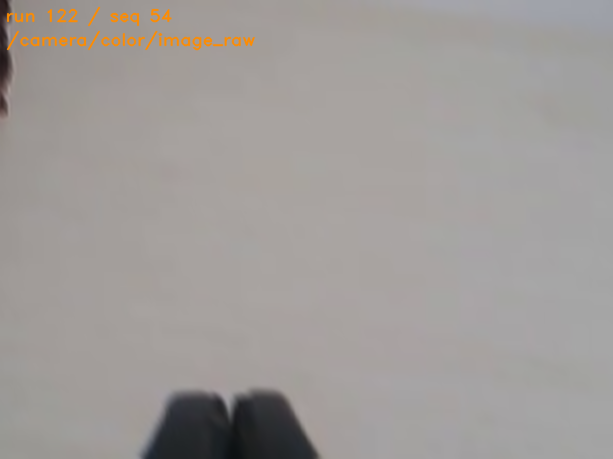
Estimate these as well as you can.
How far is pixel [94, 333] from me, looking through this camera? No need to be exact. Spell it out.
thirty-eight centimetres

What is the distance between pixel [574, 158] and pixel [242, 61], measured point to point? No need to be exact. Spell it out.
nineteen centimetres

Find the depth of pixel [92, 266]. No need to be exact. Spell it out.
forty-one centimetres

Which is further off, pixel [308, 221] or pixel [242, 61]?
pixel [242, 61]

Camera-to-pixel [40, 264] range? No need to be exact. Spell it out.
forty-one centimetres

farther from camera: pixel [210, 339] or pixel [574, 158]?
pixel [574, 158]

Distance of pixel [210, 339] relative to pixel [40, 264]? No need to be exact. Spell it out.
eight centimetres

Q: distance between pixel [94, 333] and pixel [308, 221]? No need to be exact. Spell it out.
twelve centimetres

